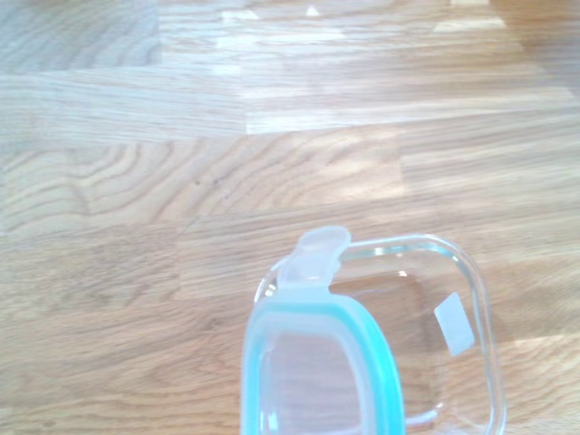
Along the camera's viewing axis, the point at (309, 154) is 0.360 m out.
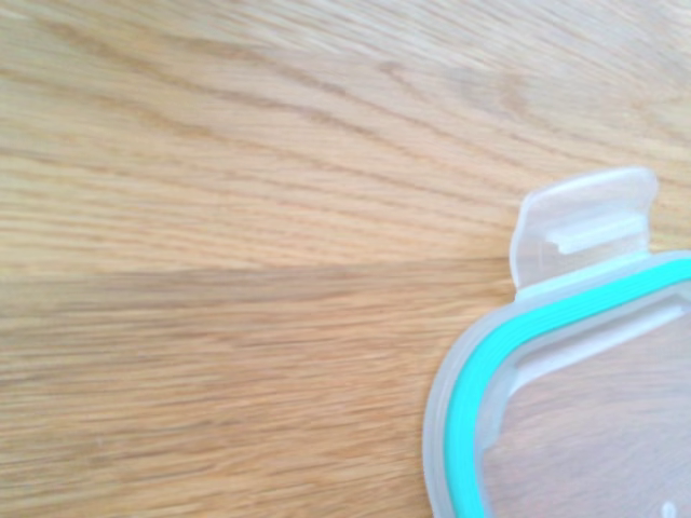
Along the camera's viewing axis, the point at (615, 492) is 0.175 m out.
